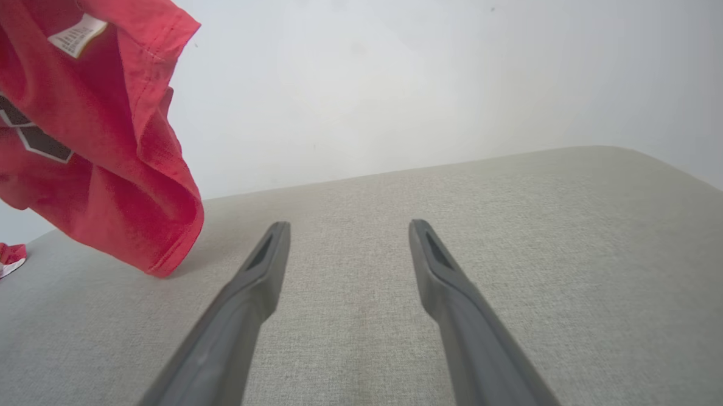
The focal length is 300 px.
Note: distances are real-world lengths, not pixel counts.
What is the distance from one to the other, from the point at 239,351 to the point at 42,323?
0.349 meters

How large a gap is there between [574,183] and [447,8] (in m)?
0.367

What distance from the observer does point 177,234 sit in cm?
27.2

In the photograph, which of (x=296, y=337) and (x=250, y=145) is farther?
(x=250, y=145)

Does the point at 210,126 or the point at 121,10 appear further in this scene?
the point at 210,126

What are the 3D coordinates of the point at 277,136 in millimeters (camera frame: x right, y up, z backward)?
(-182, 143, -633)

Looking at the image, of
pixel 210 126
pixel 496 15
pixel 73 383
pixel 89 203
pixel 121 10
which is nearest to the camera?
pixel 121 10

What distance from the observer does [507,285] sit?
0.220 m

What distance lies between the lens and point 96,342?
233 millimetres

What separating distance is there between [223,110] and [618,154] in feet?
2.251

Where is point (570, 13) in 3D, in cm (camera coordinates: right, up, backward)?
(35.6, 32.4, -48.9)

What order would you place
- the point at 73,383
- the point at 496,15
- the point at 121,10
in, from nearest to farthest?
1. the point at 121,10
2. the point at 73,383
3. the point at 496,15

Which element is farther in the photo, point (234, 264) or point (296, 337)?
point (234, 264)

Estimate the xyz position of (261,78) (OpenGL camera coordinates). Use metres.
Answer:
(-0.199, 0.247, -0.575)

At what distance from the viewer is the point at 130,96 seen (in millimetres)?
184

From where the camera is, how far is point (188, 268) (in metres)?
0.293

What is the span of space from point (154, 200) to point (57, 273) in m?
0.237

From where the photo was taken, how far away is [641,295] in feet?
0.650

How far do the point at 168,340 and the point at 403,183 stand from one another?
0.294 metres

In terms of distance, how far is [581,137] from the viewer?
0.598m

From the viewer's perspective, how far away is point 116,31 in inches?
6.83

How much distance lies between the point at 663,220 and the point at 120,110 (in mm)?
451

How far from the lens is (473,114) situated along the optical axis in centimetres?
58.7
